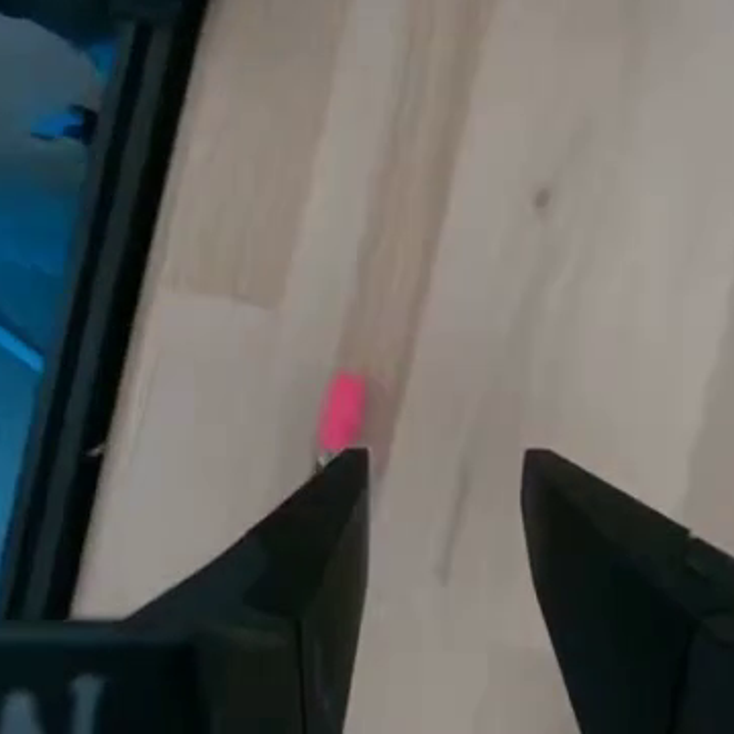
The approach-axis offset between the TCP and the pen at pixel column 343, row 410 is 10.4 cm.
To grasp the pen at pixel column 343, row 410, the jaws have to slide left.
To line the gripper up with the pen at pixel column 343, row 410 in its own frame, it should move 2.6 cm to the left and 3.6 cm down.
